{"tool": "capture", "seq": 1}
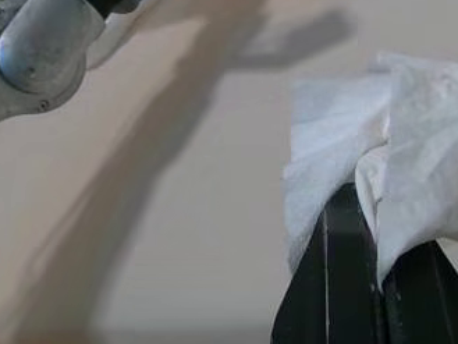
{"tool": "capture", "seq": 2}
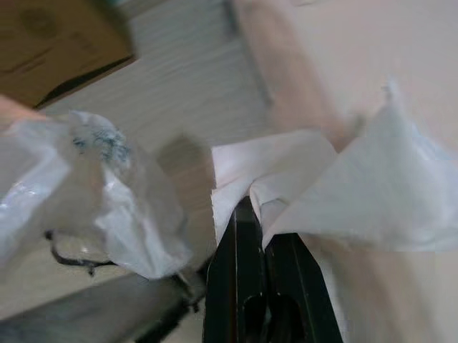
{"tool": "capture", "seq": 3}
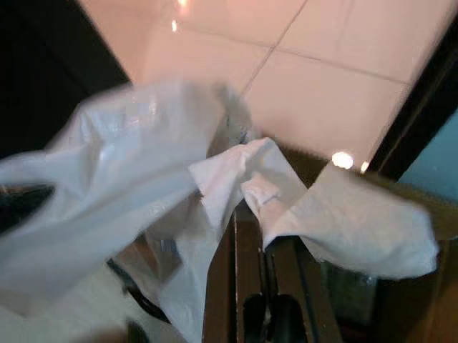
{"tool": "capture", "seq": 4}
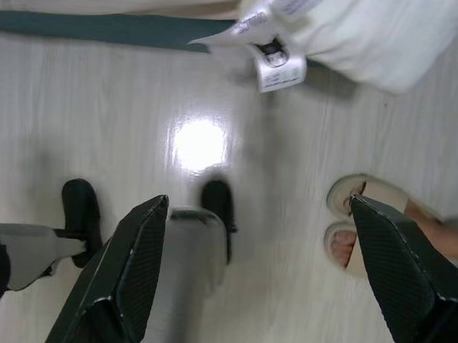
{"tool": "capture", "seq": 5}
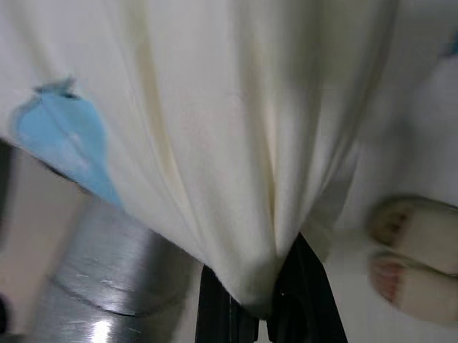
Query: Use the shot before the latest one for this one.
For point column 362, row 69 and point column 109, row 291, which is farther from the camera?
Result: point column 362, row 69
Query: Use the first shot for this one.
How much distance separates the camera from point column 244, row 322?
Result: 270mm
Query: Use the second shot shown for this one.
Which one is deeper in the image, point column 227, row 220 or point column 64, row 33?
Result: point column 64, row 33
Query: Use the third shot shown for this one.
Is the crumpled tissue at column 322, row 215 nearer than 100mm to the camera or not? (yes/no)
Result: yes
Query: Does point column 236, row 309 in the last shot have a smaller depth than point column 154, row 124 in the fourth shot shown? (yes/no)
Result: yes
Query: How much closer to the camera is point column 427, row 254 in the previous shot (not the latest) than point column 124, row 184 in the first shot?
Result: 332mm
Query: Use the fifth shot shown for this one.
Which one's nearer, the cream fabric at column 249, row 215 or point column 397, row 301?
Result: the cream fabric at column 249, row 215
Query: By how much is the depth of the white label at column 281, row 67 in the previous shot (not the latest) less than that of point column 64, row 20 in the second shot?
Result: 543mm
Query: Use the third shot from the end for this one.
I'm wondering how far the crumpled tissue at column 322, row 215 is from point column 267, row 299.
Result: 28mm
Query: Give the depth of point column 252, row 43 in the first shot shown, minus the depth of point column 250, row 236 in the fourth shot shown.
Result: -253mm
